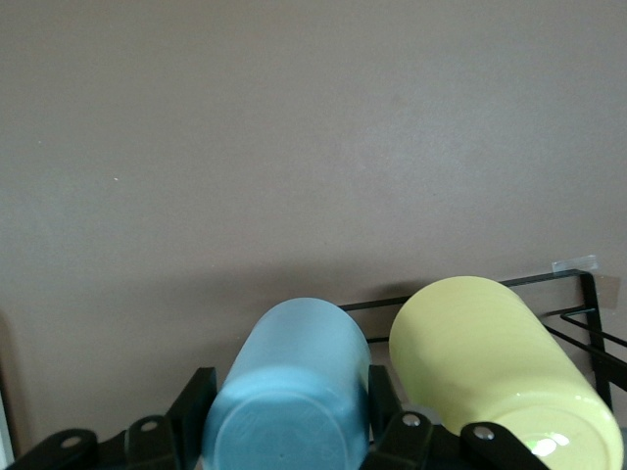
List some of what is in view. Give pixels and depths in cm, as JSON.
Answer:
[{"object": "yellow cup", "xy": [495, 367], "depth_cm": 13.2}, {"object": "light blue cup", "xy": [289, 387], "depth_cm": 11.9}]

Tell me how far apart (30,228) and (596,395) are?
1.207ft

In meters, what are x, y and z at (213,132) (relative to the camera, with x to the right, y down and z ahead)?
(-0.078, -0.080, 0.284)

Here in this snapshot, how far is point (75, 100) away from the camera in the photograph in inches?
11.40

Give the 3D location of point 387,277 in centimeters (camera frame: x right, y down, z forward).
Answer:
(5.3, 2.8, 28.2)

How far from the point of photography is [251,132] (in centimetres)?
28.2

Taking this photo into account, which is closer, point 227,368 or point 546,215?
point 546,215

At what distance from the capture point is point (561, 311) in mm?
275

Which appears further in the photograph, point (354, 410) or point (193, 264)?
point (193, 264)

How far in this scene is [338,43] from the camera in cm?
27.4

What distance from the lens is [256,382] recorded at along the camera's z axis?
0.12m

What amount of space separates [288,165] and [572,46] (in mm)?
216

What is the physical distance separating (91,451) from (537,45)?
334 millimetres

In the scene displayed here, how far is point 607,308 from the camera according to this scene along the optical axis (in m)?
0.27

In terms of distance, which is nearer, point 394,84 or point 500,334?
point 500,334

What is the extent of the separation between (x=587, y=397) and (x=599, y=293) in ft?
0.63

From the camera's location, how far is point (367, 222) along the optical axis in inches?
11.04

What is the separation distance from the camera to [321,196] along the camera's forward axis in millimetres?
281
